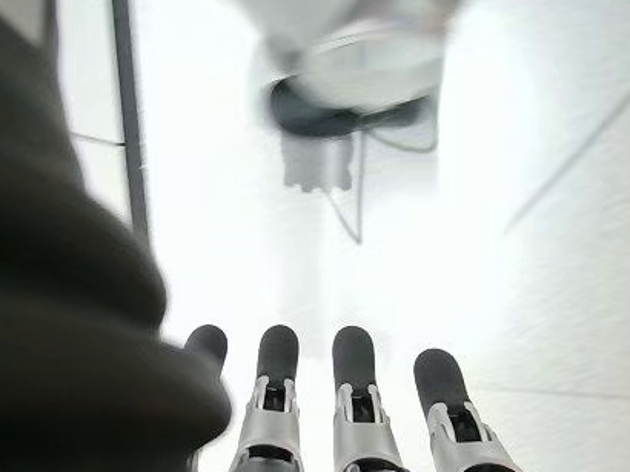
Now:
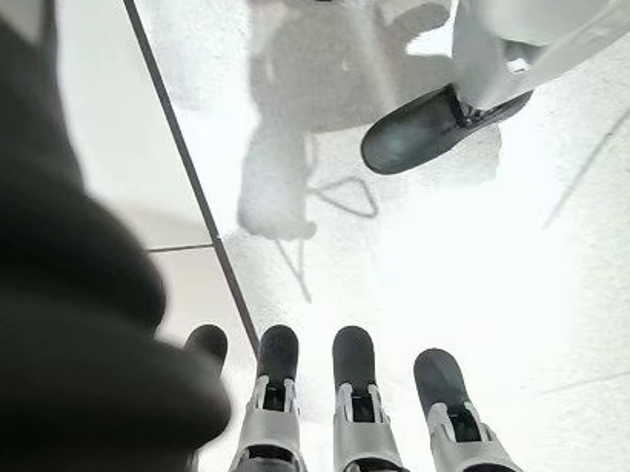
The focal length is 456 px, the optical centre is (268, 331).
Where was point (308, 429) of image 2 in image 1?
hidden
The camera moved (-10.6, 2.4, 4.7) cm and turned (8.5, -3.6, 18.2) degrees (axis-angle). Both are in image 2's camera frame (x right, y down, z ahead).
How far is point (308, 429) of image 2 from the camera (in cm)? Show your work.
In image 1: hidden, so can't triangulate
Depth by eye: about 60.5 cm
